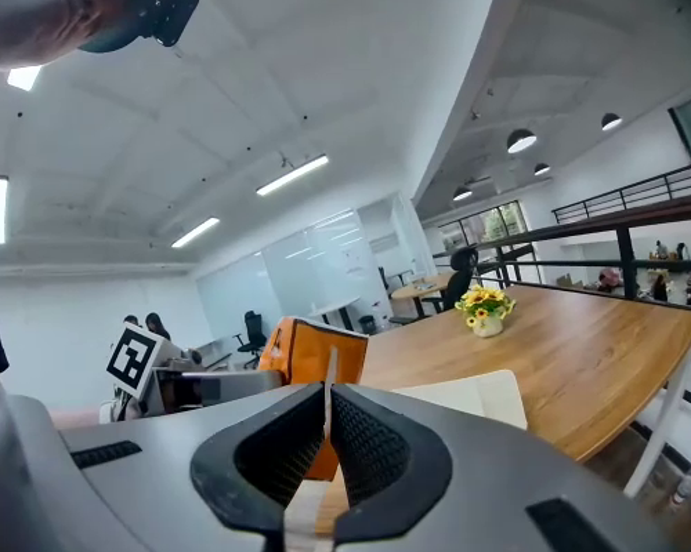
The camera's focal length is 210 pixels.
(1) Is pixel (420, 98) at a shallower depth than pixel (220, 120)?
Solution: Yep
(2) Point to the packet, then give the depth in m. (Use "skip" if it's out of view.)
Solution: (308, 347), 0.20 m
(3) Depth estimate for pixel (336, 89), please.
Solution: 2.32 m
